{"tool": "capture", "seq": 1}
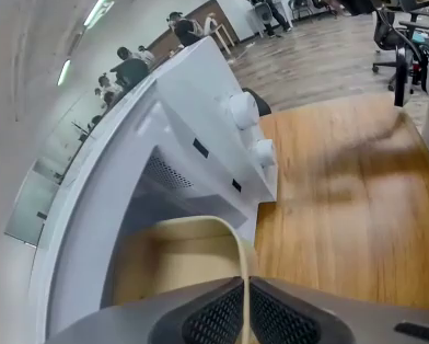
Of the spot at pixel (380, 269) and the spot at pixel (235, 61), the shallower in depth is the spot at pixel (380, 269).
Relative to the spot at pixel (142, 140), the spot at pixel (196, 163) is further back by 50 millimetres.
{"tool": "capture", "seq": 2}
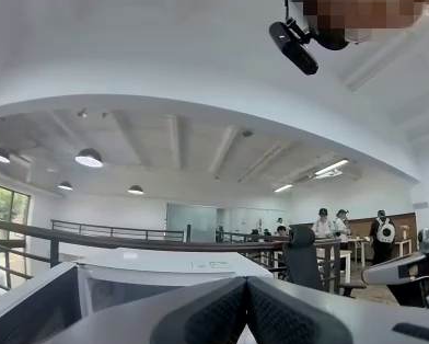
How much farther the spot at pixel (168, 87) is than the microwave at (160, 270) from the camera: 1154 millimetres.
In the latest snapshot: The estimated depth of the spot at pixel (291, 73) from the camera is 1922 millimetres.
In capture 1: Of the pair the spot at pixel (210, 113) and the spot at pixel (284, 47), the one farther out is the spot at pixel (284, 47).
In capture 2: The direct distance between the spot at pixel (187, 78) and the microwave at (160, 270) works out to 1654 millimetres.
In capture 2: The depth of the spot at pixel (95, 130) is 4162 millimetres.
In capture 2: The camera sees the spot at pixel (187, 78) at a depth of 1539 millimetres.
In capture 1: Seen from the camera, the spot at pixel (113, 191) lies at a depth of 99 millimetres.
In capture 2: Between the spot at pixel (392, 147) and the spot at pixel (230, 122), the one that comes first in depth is the spot at pixel (230, 122).
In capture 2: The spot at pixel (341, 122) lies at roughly 1854 millimetres from the camera.
